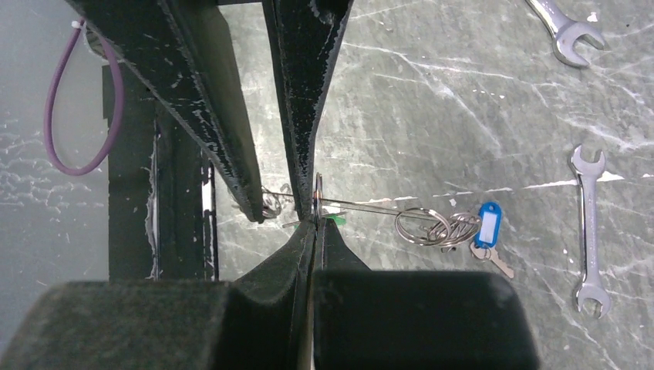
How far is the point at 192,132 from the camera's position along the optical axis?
9.1 centimetres

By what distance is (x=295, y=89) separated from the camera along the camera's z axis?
3.33 inches

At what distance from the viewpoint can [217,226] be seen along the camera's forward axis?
36.5cm

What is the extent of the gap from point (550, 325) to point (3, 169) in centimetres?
62.3

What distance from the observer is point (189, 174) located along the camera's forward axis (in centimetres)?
37.2

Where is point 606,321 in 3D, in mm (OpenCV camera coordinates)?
(271, 136, 328)

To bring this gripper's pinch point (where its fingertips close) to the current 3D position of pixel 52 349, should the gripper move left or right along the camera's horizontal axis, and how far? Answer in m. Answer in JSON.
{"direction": "left", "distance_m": 0.019}

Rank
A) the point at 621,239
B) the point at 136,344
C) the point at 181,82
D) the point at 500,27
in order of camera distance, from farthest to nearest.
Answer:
1. the point at 500,27
2. the point at 621,239
3. the point at 181,82
4. the point at 136,344

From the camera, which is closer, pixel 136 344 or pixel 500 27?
pixel 136 344

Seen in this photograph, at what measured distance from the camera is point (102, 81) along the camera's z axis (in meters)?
0.39

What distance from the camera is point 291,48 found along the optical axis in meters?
0.08

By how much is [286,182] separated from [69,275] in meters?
0.26

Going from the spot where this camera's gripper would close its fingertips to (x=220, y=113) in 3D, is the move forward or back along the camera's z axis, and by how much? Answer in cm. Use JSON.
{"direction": "back", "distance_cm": 6.2}

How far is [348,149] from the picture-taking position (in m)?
0.37

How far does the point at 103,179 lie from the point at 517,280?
1.509ft

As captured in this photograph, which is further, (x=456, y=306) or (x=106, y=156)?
(x=106, y=156)

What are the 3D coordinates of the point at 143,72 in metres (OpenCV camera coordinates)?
(-0.043, -0.025, 0.075)

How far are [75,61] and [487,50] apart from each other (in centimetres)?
48.0

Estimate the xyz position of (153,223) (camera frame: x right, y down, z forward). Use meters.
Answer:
(-0.197, 0.044, 0.365)

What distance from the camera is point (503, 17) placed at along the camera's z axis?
1.223 ft

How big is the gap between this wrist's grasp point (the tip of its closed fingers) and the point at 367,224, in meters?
0.21

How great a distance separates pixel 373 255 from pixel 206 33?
11.81 inches

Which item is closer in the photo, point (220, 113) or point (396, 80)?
point (220, 113)

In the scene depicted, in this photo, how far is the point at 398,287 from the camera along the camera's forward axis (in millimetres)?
33

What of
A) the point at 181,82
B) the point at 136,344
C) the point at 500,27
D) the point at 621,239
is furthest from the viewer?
the point at 500,27

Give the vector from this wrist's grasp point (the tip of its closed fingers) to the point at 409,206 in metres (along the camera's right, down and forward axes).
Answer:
(0.087, 0.006, 0.205)

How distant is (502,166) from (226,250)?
30.8 centimetres
